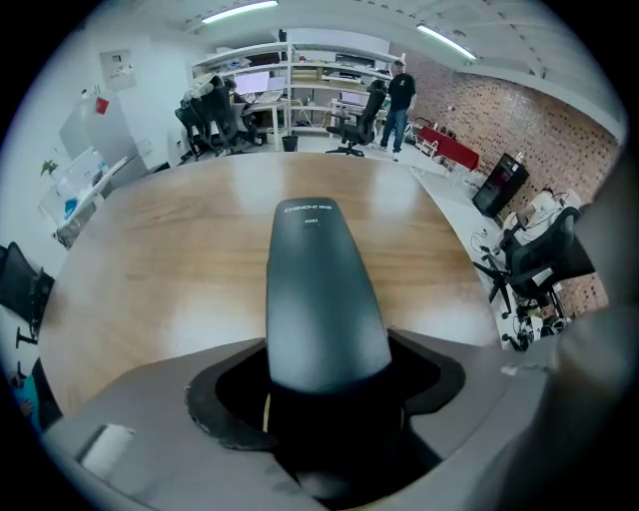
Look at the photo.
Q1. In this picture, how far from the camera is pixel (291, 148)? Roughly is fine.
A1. Looking through the camera, pixel (291, 148) is about 64 inches away.

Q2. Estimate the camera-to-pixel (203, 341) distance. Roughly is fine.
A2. The estimated depth of pixel (203, 341) from the camera is 3 inches.

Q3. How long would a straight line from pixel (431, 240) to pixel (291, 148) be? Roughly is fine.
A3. Pixel (431, 240) and pixel (291, 148) are 82 inches apart.

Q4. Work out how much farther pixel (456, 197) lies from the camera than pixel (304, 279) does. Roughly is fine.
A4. Seen from the camera, pixel (456, 197) lies further off than pixel (304, 279) by about 61 inches.

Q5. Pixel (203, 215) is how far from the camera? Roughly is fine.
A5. Along the camera's viewing axis, pixel (203, 215) is 6 inches out.

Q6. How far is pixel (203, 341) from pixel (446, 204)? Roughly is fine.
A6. The vector from pixel (203, 341) to pixel (446, 204) has a length of 88 inches.

